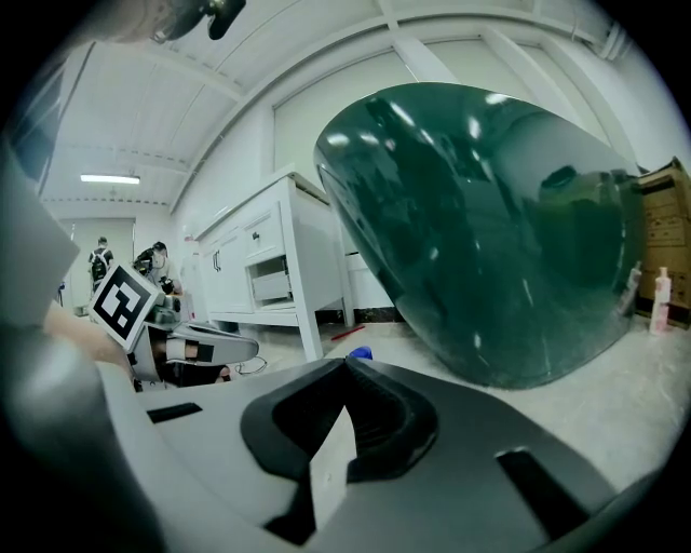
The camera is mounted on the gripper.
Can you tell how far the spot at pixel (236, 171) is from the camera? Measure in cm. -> 142.7 cm
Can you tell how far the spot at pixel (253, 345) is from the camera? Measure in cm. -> 16.5 cm
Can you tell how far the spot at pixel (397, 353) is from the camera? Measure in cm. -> 55.1 cm
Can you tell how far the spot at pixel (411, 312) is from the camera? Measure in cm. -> 38.1 cm
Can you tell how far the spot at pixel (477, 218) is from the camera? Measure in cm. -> 20.6 cm
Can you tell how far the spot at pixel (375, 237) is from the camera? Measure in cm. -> 34.6 cm
